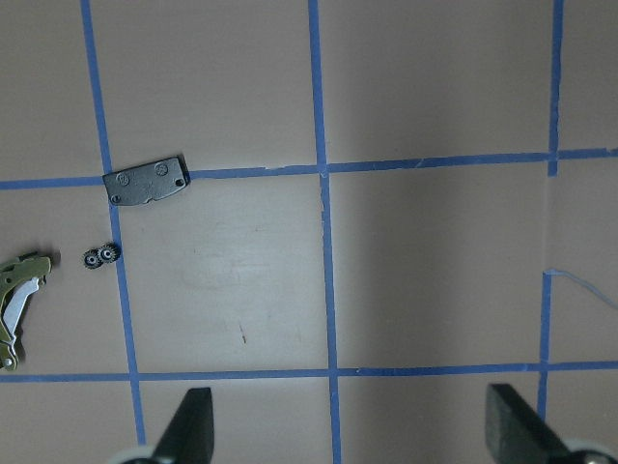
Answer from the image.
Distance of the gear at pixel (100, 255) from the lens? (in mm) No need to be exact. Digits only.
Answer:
506
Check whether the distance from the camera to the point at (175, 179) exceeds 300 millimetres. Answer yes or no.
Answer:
Yes.
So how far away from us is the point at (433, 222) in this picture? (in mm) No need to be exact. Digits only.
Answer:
489
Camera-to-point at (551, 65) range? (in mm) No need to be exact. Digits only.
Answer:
453
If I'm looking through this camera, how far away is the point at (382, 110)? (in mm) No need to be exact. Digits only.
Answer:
470
